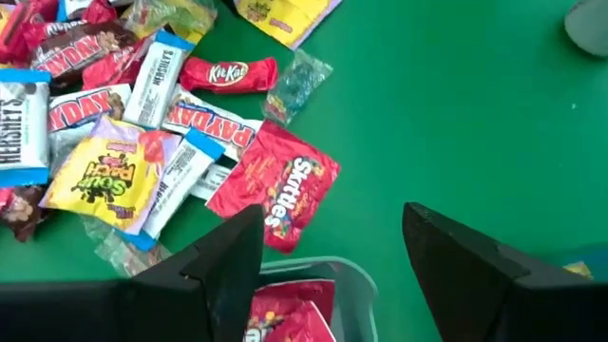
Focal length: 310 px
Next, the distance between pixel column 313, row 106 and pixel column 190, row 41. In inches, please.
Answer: ~5.1 inches
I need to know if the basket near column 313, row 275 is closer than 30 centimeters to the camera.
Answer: yes
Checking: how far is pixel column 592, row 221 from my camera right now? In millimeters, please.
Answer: 242 millimeters from the camera.
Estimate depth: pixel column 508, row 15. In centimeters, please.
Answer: 30.3 centimeters from the camera.
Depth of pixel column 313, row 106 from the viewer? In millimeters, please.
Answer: Roughly 269 millimeters from the viewpoint.
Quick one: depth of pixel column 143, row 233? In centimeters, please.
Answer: About 22.3 centimeters from the camera.
